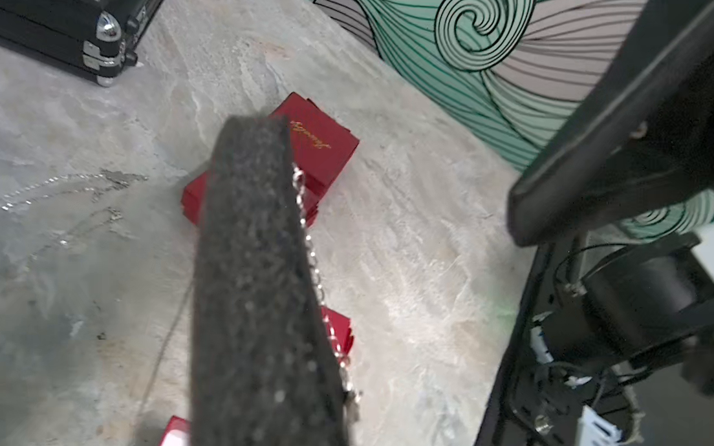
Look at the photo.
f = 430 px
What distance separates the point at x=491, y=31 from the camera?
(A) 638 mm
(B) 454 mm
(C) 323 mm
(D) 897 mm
A
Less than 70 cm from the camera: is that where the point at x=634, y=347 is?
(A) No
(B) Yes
B
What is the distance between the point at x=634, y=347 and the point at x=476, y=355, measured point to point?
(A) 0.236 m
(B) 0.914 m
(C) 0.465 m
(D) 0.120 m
D
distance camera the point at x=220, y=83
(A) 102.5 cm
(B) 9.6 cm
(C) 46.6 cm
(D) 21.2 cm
C
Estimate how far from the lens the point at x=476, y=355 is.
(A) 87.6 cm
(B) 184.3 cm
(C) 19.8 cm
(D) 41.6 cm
D
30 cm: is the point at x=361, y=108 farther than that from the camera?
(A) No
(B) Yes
B
